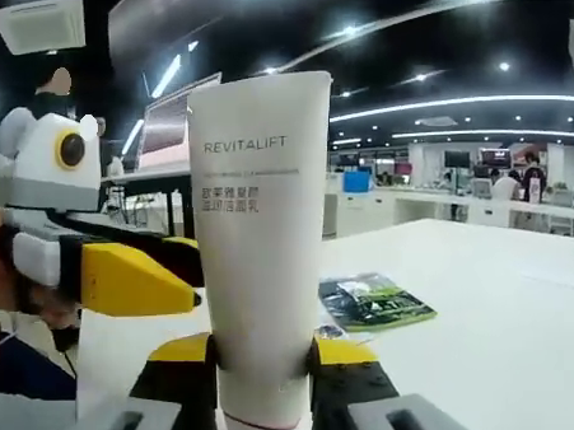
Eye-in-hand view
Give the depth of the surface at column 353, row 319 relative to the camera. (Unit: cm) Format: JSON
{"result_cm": 26.5}

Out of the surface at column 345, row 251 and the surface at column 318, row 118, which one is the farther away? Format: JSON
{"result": "surface at column 345, row 251"}

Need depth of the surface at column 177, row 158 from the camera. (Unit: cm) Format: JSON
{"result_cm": 62.7}

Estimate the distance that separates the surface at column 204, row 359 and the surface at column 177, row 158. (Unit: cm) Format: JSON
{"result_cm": 62.9}

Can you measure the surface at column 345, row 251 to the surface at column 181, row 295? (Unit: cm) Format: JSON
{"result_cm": 50.0}

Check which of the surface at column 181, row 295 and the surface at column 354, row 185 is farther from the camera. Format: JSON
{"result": "surface at column 354, row 185"}

